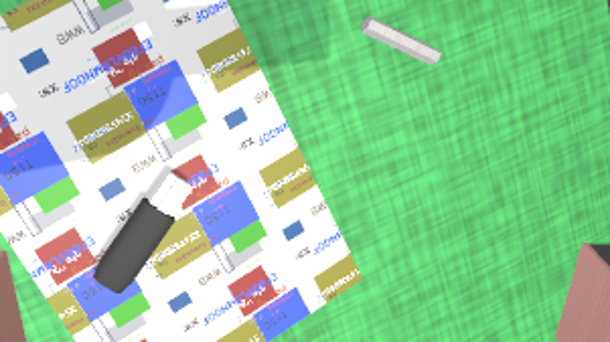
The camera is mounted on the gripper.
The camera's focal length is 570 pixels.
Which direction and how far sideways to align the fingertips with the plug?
0.049 m to the left.
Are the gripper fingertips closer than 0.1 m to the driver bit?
Nope.
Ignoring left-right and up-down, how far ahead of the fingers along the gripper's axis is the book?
0.123 m.
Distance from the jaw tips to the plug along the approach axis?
0.106 m.
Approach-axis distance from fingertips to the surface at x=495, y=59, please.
0.204 m.
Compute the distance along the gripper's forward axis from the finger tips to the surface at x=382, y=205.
0.166 m.
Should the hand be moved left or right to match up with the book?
Left.
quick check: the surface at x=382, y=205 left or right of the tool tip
Right.
